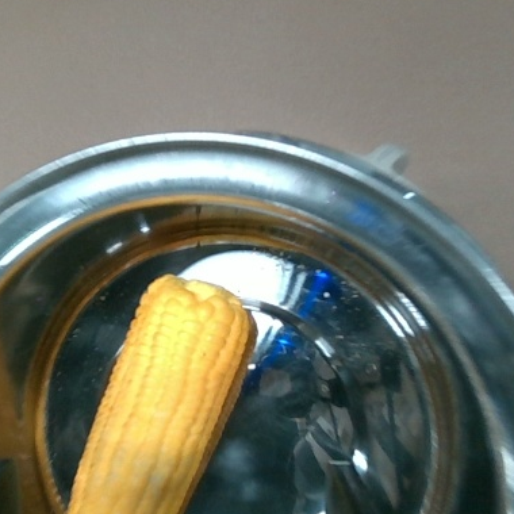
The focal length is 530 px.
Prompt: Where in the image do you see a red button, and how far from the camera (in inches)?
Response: can't see any red button

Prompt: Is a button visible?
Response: no

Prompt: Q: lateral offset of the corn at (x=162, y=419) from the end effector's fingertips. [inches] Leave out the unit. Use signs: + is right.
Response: -0.3

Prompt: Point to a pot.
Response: (x=222, y=153)

